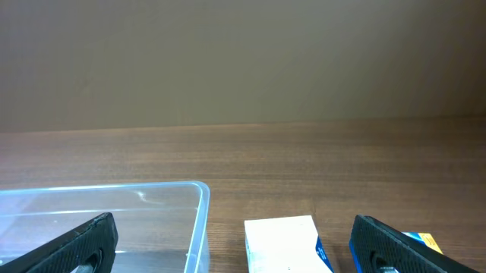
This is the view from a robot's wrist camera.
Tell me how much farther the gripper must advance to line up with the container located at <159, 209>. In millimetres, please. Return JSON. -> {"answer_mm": 147}
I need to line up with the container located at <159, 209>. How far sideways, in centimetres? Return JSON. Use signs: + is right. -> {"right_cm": -9.3}
